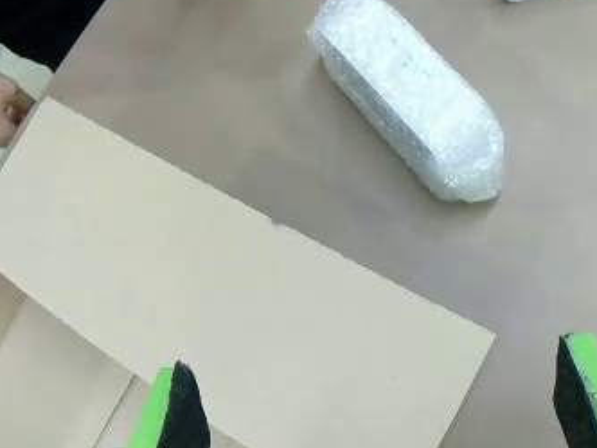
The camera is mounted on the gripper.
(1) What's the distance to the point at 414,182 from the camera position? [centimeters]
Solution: 47.6 cm.
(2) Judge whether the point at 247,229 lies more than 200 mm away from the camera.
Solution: Yes.
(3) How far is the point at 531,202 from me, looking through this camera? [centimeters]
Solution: 45.3 cm.
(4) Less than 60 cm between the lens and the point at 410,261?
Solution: Yes.
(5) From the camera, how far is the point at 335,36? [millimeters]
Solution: 434 mm.
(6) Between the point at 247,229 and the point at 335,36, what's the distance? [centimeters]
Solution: 15.2 cm.
